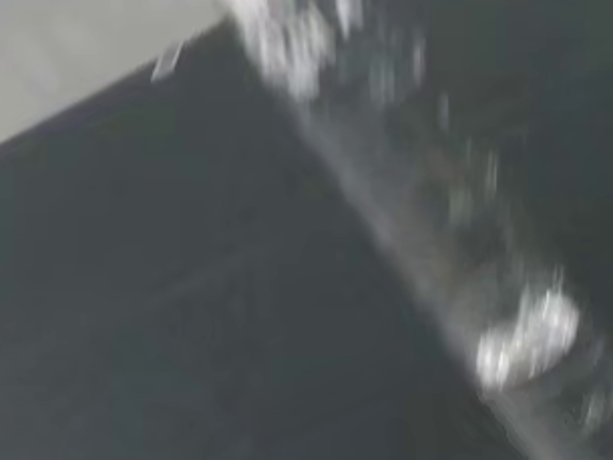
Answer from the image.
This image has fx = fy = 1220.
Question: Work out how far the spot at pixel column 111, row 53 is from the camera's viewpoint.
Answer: ~195.2 centimetres.

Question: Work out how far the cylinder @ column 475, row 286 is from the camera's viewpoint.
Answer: ~22.9 centimetres.

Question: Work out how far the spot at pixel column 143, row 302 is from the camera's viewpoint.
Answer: ~57.0 centimetres.

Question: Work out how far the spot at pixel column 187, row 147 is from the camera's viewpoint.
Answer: ~69.8 centimetres.

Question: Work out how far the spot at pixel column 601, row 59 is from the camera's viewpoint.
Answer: ~51.2 centimetres.

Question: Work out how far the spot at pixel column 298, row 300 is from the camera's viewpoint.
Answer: ~49.2 centimetres.

